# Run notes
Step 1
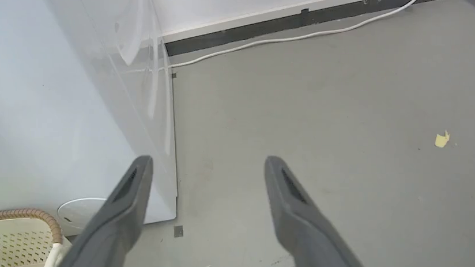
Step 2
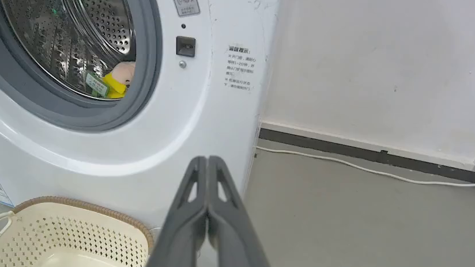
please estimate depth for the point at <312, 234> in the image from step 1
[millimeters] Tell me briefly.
Roughly 79 mm from the viewpoint.
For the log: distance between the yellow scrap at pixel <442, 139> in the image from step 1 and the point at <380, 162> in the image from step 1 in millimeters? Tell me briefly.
Estimated: 127 mm.
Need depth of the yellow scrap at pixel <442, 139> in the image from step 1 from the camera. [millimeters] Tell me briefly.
It's roughly 562 mm from the lens.
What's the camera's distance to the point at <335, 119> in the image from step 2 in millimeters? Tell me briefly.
Estimated at 907 mm.
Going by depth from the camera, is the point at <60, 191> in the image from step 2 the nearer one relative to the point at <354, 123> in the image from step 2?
Yep
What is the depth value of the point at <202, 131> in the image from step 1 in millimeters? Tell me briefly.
Its depth is about 626 mm.
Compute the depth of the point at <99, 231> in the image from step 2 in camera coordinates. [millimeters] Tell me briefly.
Looks like 531 mm.
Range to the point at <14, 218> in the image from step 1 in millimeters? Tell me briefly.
I'd say 353 mm.
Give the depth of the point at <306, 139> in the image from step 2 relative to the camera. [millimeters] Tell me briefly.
The point at <306, 139> in the image from step 2 sits about 957 mm away.
